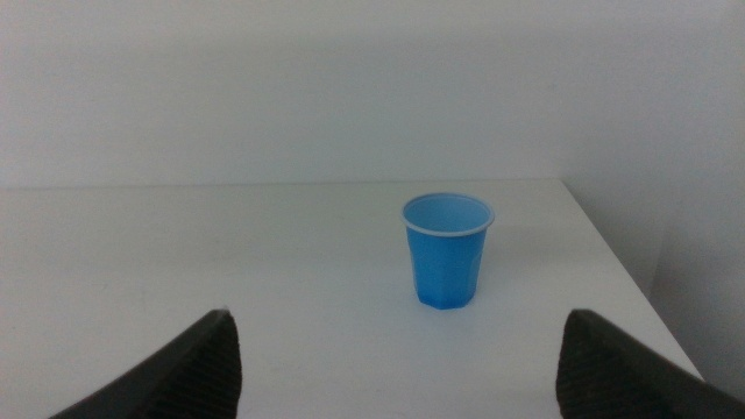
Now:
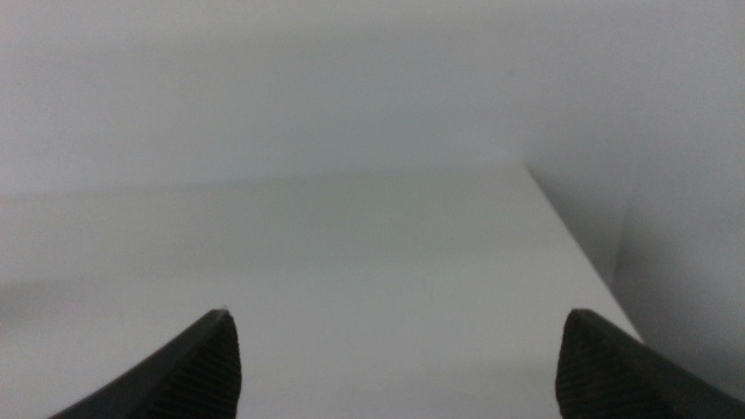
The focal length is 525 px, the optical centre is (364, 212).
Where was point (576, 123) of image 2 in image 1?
[618, 136]
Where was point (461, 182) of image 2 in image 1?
[496, 192]
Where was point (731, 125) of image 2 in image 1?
out of view
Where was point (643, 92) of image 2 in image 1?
[689, 106]
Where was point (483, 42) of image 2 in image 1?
[523, 49]
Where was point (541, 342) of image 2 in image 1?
hidden
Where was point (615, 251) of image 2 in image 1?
[655, 272]
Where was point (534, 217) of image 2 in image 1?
[574, 229]
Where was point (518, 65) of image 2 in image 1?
[559, 74]
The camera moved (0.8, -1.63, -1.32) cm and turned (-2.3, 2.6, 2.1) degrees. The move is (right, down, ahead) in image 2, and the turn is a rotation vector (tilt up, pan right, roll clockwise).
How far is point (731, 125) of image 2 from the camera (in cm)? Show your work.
Same point in image 1: out of view, so can't triangulate
Depth by eye: about 52.9 cm
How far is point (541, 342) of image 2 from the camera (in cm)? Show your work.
Same point in image 1: hidden, so can't triangulate
Depth by eye: about 38.9 cm
